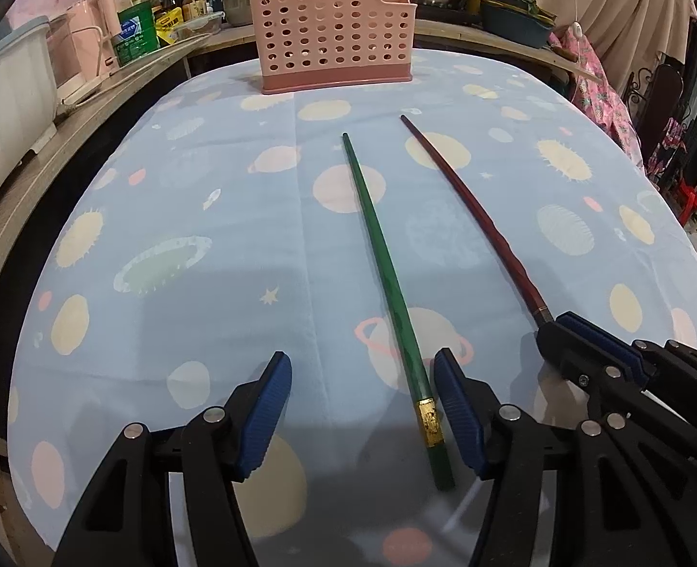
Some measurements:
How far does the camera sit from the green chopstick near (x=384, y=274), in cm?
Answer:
14.6
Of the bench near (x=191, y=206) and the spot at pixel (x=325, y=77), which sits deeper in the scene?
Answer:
spot at pixel (x=325, y=77)
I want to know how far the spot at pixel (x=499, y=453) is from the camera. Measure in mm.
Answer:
62
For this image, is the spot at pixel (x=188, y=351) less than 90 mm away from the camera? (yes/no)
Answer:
No.
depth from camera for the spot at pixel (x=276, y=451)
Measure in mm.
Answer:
105
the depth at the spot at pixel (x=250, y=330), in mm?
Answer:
135
